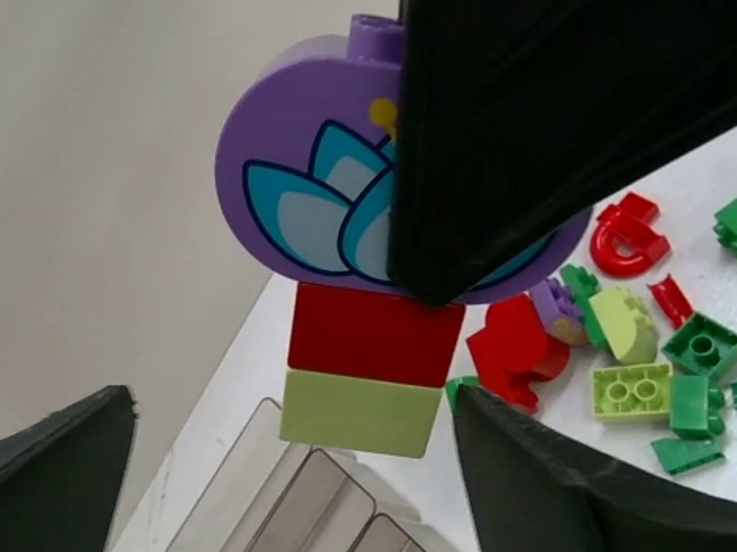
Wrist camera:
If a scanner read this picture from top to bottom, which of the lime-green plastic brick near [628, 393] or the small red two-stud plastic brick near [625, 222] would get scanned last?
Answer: The lime-green plastic brick.
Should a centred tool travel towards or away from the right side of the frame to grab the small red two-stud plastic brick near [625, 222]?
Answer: Towards.
